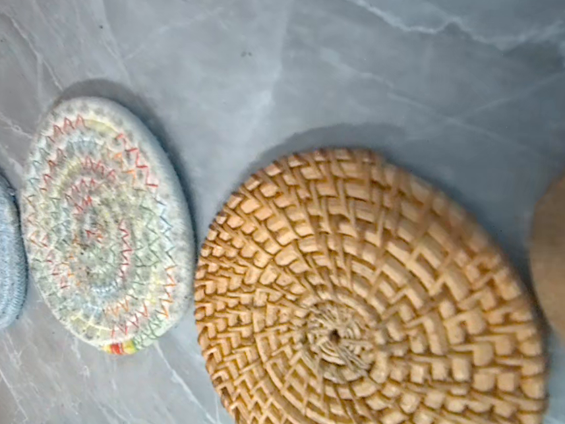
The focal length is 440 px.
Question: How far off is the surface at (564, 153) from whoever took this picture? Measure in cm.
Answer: It's 10.9 cm away.

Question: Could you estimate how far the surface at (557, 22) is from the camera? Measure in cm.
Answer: Its depth is about 10.6 cm.

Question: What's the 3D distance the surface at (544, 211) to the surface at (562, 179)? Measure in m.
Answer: I'd say 0.007 m.

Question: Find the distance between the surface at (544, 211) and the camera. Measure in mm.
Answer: Around 107 mm.

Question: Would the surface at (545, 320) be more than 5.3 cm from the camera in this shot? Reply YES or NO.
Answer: YES

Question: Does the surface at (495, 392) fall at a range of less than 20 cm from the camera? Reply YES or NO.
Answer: YES

